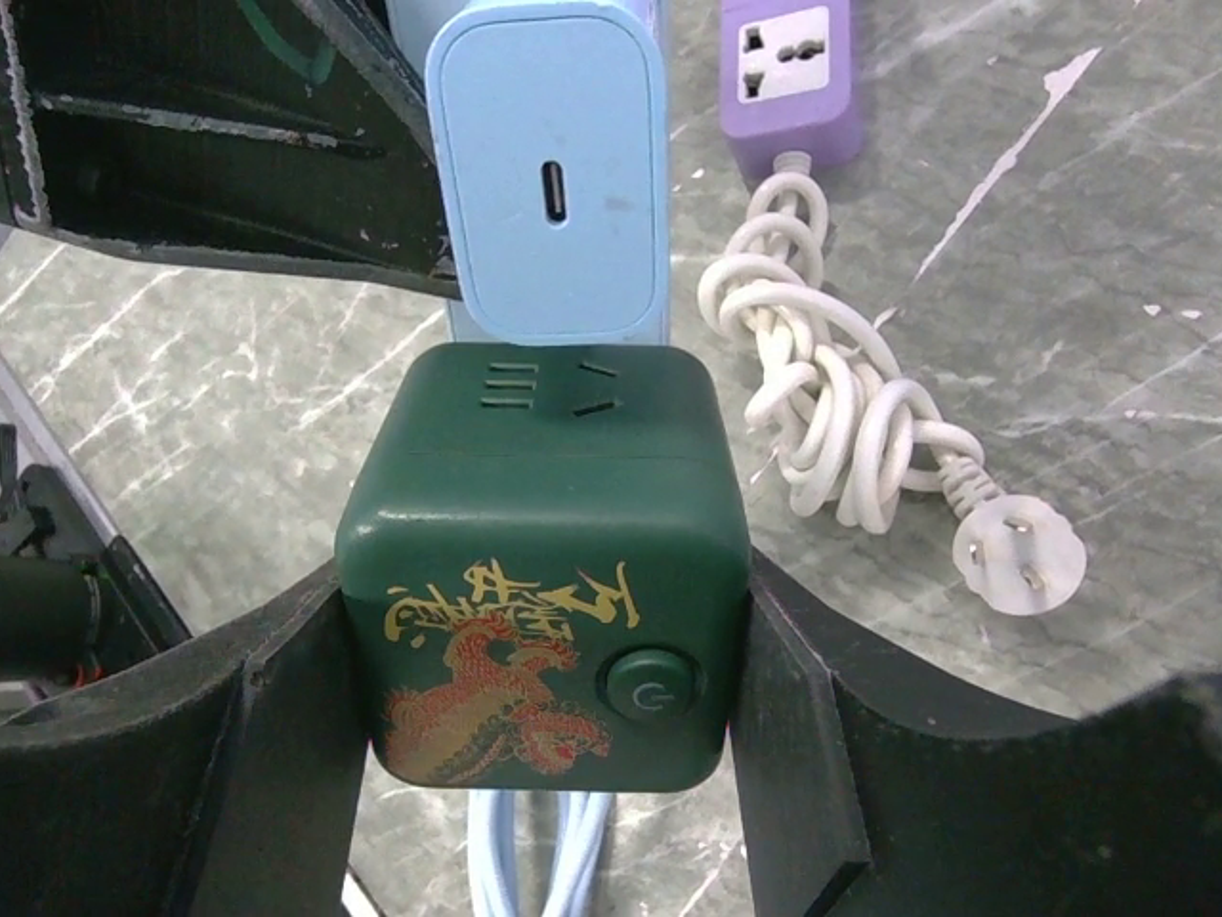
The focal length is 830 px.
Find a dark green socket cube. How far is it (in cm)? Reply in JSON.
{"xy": [545, 545], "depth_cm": 10.7}
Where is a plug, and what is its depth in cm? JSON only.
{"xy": [1018, 545], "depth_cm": 23.8}
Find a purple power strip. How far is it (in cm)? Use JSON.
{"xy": [787, 100], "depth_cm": 30.3}
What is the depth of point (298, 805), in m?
0.10
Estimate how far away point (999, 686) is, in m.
0.27
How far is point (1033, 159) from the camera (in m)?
0.29
